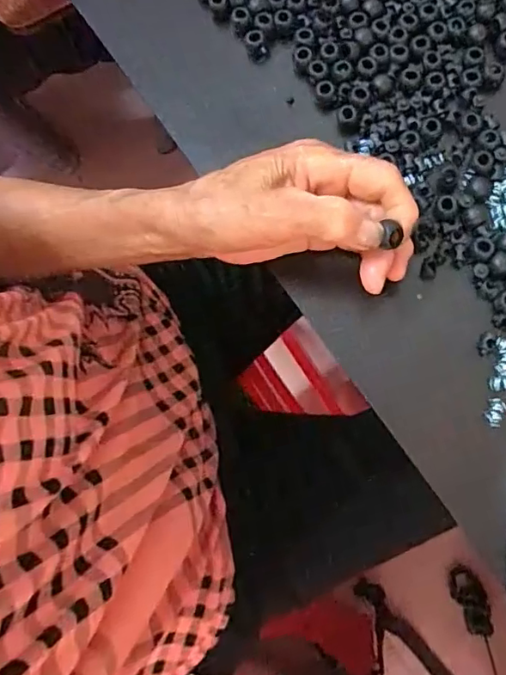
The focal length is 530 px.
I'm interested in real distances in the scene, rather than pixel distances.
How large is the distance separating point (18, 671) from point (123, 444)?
0.401 feet

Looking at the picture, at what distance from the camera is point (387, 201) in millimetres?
258

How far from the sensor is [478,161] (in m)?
0.29

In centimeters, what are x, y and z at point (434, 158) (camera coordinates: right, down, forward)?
(11.4, -11.3, 30.0)

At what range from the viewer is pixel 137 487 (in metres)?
0.36

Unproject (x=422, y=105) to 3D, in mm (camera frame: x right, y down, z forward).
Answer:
(109, -150, 304)

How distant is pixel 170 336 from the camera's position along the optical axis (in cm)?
45.9

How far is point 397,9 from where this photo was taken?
1.026ft

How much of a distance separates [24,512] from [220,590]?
220 millimetres

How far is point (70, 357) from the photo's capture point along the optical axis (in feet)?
1.05

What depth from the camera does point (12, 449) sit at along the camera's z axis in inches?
10.29

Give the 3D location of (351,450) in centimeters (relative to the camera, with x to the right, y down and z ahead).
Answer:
(9.8, 9.5, 50.3)

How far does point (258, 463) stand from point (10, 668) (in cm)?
28.1

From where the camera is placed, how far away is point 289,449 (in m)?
0.52

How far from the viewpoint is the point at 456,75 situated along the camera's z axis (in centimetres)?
30.1

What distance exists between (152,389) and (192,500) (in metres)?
0.08

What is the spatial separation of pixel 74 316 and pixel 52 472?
10.2 cm

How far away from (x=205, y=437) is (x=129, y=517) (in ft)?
0.40
